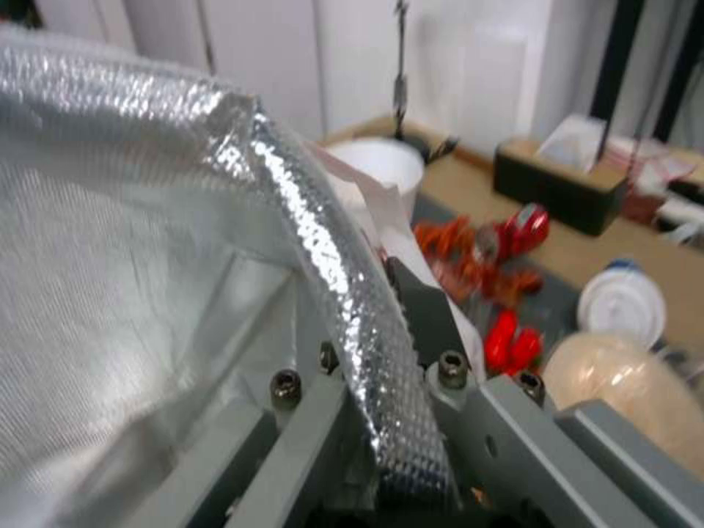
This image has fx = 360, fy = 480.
Check whether the distance from the camera to the surface at (x=330, y=67) is below 2 m. Answer yes or no. Answer: Yes
Where along the depth axis is the surface at (x=543, y=22), counting from the camera, in m? Answer: Looks like 0.688 m.
depth of the surface at (x=682, y=121)
Answer in m. Answer: I'd say 1.053 m.
Compute the depth of the surface at (x=374, y=111) in camera coordinates. Answer in m. Answer: 1.222 m from the camera.
Which one is deeper in the image, the surface at (x=472, y=209) or the surface at (x=250, y=55)? Answer: The more distant is the surface at (x=250, y=55).
